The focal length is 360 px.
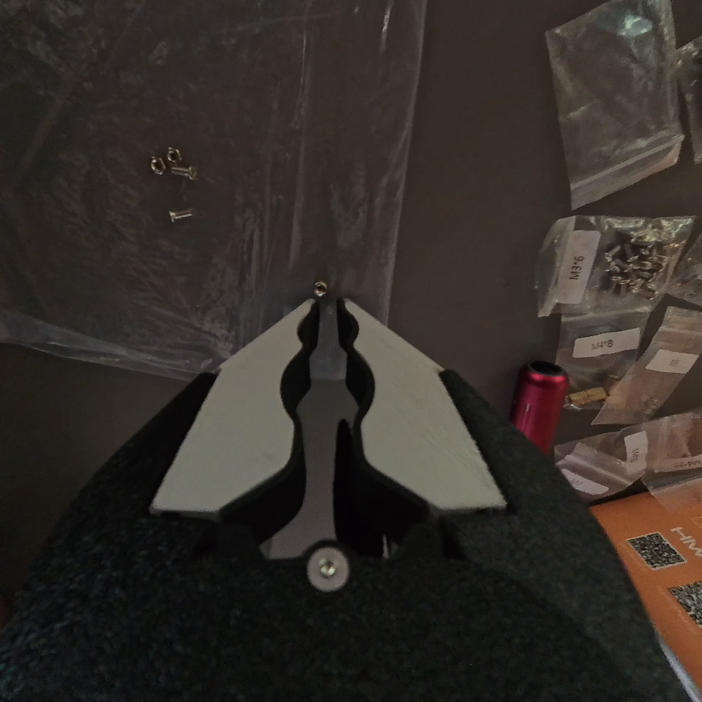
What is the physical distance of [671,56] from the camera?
0.126 meters

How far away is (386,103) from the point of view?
0.126 m

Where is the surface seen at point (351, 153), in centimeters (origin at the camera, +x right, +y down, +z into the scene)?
(-0.1, -7.4, 13.2)

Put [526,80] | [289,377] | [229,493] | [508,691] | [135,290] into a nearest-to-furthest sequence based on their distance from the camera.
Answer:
[508,691] → [229,493] → [289,377] → [526,80] → [135,290]

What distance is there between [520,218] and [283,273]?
0.323 ft

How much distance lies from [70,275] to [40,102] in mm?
62

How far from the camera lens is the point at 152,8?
10.9 centimetres

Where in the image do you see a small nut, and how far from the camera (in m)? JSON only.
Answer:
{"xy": [320, 288], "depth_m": 0.153}

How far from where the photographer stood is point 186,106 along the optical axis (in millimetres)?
121

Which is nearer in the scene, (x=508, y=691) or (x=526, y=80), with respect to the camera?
(x=508, y=691)

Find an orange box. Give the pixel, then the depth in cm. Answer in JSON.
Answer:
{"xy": [692, 560], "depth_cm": 17.9}

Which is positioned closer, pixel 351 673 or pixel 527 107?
pixel 351 673

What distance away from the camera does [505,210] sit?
0.475ft

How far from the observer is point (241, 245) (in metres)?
0.143

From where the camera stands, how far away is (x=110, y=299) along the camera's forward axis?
148 millimetres

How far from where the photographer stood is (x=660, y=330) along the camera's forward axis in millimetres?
161

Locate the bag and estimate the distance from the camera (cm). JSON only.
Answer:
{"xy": [182, 49], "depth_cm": 11.4}

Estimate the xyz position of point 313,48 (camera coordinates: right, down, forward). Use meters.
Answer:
(-0.013, -0.102, 0.117)

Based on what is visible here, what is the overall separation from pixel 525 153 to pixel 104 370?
0.658 feet

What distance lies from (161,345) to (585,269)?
0.187m
